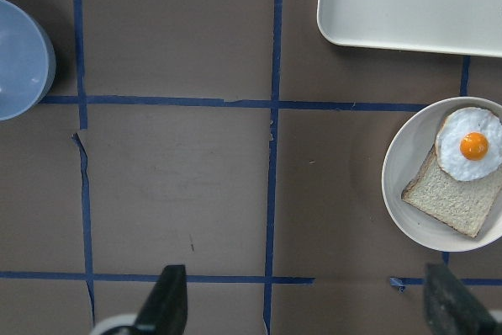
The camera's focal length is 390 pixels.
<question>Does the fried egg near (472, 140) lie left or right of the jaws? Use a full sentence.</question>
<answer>The side of the gripper that the fried egg near (472, 140) is on is the right.</answer>
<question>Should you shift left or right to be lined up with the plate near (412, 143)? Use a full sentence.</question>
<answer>With respect to the fingers, the plate near (412, 143) is located on the right.</answer>
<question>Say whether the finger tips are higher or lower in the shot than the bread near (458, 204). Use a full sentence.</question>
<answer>The finger tips are lower in the shot.</answer>
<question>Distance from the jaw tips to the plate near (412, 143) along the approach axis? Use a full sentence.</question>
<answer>The axial distance from the jaws to the plate near (412, 143) is 34.4 cm.</answer>
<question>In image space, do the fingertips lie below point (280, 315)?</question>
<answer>No.</answer>
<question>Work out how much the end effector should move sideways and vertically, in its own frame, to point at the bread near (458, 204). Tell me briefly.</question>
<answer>You'd move 22.4 cm right and 6.9 cm down.</answer>
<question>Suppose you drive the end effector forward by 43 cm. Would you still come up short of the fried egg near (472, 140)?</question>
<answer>no</answer>
